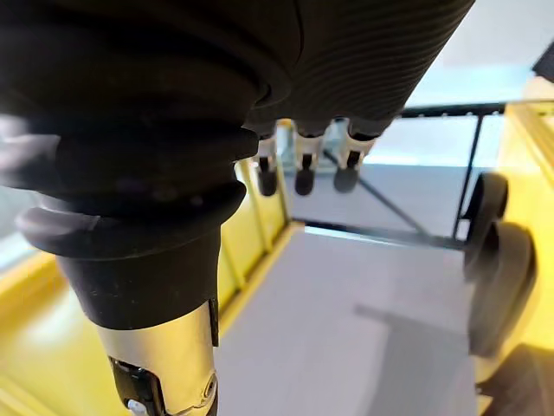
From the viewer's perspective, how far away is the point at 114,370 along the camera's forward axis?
7.9cm

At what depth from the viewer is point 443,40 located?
0.069 meters

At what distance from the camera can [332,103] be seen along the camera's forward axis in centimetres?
8.9

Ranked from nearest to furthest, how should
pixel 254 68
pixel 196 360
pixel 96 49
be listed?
pixel 96 49 < pixel 254 68 < pixel 196 360

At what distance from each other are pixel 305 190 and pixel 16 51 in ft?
0.511

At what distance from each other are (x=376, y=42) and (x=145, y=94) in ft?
0.186

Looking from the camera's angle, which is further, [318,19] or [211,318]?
[211,318]

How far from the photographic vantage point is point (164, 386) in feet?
0.269

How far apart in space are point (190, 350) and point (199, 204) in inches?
1.94

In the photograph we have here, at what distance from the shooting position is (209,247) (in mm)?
72

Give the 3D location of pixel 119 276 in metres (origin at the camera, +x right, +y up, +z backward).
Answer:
(-0.036, -0.014, -0.063)

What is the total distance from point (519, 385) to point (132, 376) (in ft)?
1.174

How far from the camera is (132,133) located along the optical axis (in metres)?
0.050

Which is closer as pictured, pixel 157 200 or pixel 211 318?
pixel 157 200

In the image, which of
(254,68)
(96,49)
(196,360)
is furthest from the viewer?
(196,360)

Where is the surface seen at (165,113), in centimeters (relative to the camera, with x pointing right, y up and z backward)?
(-2.1, 2.2, -5.3)

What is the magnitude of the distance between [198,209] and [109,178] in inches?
0.76

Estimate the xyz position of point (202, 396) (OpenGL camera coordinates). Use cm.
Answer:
(-2.4, -6.2, -9.2)

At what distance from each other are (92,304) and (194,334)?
0.097 ft

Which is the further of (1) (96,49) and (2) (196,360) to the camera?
(2) (196,360)

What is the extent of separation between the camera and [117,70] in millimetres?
44

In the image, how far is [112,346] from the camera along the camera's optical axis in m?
0.074

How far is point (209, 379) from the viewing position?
96 millimetres
